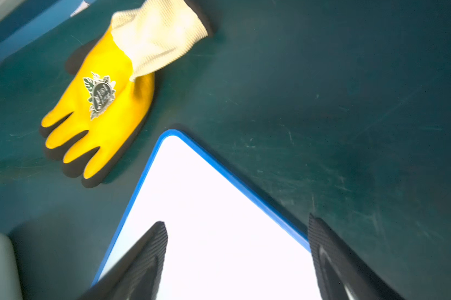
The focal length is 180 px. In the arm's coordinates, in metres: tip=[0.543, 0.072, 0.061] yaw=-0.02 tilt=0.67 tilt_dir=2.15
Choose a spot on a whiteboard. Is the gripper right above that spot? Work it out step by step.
Whiteboard: pixel (237, 253)
Spot straight below the gripper: (259, 206)
Error right in the picture ≈ -0.018 m
Error up in the picture ≈ -0.037 m
Picture right, in the arm's axes = (cos(yaw), sin(yaw)) = (cos(-0.02), sin(-0.02)) = (1.000, -0.020)
Picture up, in the arm's axes = (-sin(yaw), cos(yaw)) = (0.020, 1.000)
Move = error right × picture right + error up × picture up = -0.018 × (1.000, -0.020) + (-0.037) × (0.020, 1.000) = (-0.019, -0.037) m
Target = tip + move = (0.543, 0.072) + (-0.019, -0.037) = (0.524, 0.035) m
Length of the move = √((-0.019)² + (-0.037)²) = 0.042 m
Lined up (within 0.02 m)? 0.042 ≥ 0.02, so no
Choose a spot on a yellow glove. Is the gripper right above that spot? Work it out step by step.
Yellow glove: pixel (91, 126)
Spot straight below the gripper: (259, 206)
Error right in the picture ≈ -0.167 m
Error up in the picture ≈ 0.059 m
Picture right, in the arm's axes = (cos(yaw), sin(yaw)) = (cos(-0.02), sin(-0.02)) = (1.000, -0.020)
Picture up, in the arm's axes = (-sin(yaw), cos(yaw)) = (0.020, 1.000)
Move = error right × picture right + error up × picture up = -0.167 × (1.000, -0.020) + 0.059 × (0.020, 1.000) = (-0.166, 0.062) m
Target = tip + move = (0.543, 0.072) + (-0.166, 0.062) = (0.377, 0.134) m
Length of the move = √((-0.166)² + 0.062²) = 0.177 m
Lined up (within 0.02 m)? 0.177 ≥ 0.02, so no
